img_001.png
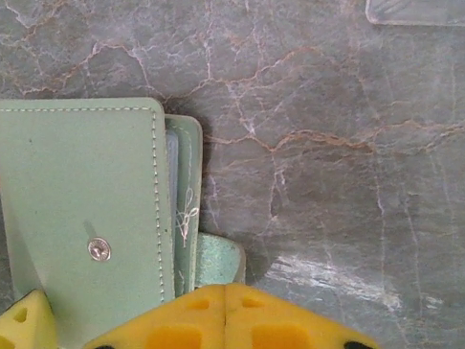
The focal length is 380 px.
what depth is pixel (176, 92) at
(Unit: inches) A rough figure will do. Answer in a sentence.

Pixel (176, 92) is at a depth of 5 inches.

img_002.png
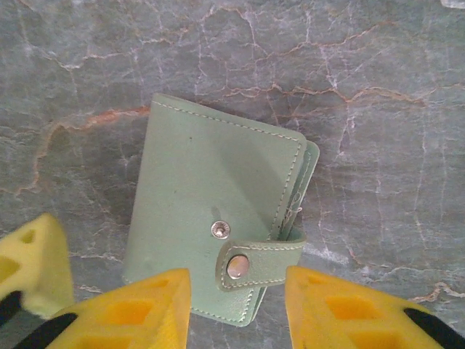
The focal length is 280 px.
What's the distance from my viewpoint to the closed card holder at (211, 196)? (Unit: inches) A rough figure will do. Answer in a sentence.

The closed card holder at (211, 196) sits 5 inches from the camera.

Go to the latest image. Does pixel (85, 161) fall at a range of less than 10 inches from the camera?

yes

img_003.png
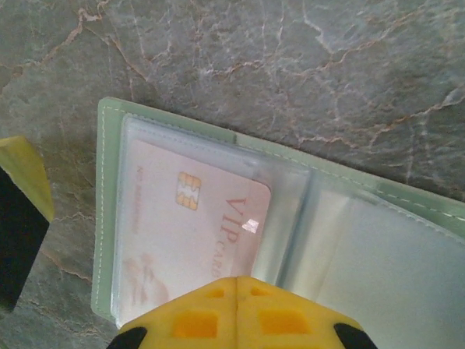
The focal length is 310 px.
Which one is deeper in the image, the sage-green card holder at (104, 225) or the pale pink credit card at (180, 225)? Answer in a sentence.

Between the pale pink credit card at (180, 225) and the sage-green card holder at (104, 225), the more distant from the lens is the sage-green card holder.

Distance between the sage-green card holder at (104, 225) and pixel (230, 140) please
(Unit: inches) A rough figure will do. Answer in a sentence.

From the sage-green card holder at (104, 225) to pixel (230, 140) it is 3 inches.

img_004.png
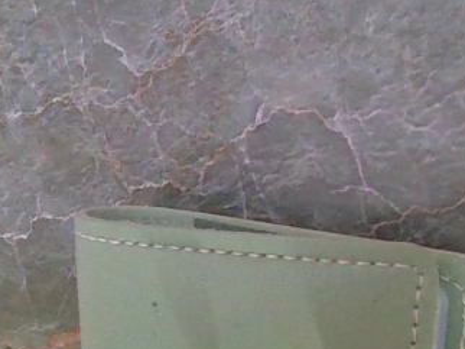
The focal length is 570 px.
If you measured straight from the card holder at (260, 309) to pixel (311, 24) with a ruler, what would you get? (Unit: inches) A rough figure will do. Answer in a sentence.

A straight line from the card holder at (260, 309) to pixel (311, 24) would be 2 inches long.

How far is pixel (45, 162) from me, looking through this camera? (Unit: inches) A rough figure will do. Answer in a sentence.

In this image, the depth of pixel (45, 162) is roughly 6 inches.

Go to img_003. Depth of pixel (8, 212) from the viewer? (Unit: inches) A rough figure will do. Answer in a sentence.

The camera sees pixel (8, 212) at a depth of 4 inches.

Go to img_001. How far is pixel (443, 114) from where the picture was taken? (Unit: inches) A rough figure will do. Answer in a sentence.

From the lens, pixel (443, 114) is about 4 inches away.

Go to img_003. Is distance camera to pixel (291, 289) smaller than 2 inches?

no

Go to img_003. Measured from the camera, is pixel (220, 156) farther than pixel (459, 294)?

yes

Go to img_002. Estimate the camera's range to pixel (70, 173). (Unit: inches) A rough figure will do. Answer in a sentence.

Measured from the camera, pixel (70, 173) is 6 inches away.

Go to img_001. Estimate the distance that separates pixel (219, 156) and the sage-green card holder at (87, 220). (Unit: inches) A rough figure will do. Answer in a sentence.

As the crow flies, pixel (219, 156) to the sage-green card holder at (87, 220) is 2 inches.

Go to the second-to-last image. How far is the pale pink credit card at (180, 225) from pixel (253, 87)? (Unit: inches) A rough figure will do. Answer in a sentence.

A string stretched from the pale pink credit card at (180, 225) to pixel (253, 87) would measure 2 inches.

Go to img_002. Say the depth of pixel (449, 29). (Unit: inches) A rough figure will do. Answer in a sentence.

From the look of it, pixel (449, 29) is 4 inches from the camera.

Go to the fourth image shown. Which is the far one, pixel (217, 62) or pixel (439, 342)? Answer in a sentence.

Seen from the camera, of pixel (217, 62) and pixel (439, 342) the further one is pixel (217, 62).

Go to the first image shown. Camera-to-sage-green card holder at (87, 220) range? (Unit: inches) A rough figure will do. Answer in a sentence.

The sage-green card holder at (87, 220) lies at roughly 5 inches from the camera.

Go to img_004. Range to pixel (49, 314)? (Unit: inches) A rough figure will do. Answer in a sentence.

The photo places pixel (49, 314) at a depth of 6 inches.

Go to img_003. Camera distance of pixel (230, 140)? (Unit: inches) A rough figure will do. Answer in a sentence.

Pixel (230, 140) sits 4 inches from the camera.

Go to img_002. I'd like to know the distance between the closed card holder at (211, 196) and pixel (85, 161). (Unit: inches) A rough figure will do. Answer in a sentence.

Measured point to point, the closed card holder at (211, 196) and pixel (85, 161) are 3 inches apart.

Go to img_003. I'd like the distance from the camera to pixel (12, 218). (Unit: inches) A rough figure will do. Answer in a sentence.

From the look of it, pixel (12, 218) is 4 inches from the camera.

